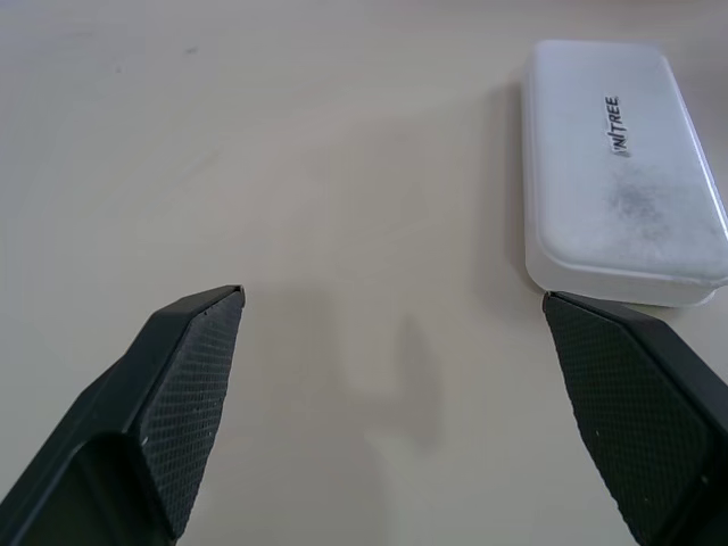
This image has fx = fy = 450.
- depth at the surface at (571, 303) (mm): 92
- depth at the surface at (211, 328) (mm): 81
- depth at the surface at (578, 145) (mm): 200
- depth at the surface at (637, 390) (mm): 69
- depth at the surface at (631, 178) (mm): 187
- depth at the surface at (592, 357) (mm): 82
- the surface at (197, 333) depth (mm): 74
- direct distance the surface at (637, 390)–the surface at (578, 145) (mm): 161
